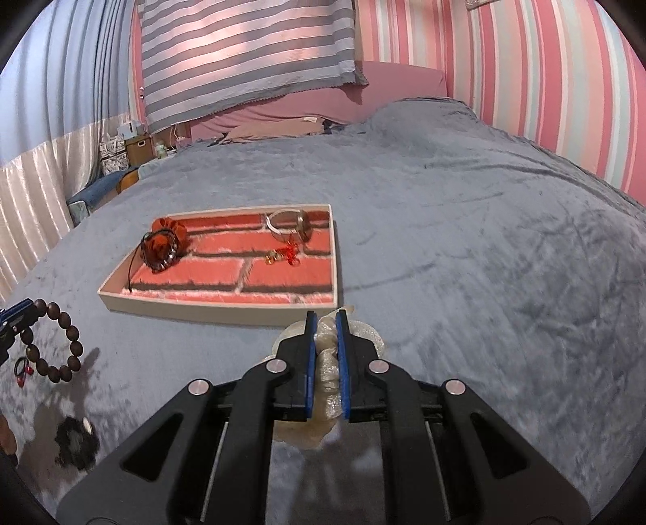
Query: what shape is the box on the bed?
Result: it's a shallow rectangle.
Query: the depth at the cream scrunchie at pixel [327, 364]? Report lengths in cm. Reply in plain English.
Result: The range from the camera to the cream scrunchie at pixel [327, 364] is 10.6 cm.
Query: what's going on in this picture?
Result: a black gripper is holding a shiny pale hair tie over a grey bed, with a shallow box of hair ties and small accessories nearby.
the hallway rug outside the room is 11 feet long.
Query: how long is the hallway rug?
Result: it's 11 feet long.
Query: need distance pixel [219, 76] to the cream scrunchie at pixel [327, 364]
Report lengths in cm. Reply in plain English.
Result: Straight-line distance, pixel [219, 76] to the cream scrunchie at pixel [327, 364]: 198.5 cm.
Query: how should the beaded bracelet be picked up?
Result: gently, by pinching a few beads
